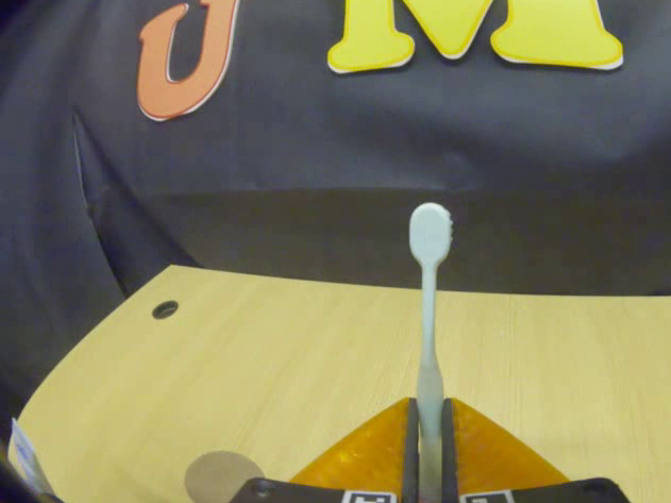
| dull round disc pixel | (218, 482) |
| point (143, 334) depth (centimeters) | 49.7 |
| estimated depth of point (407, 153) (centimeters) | 39.6 |
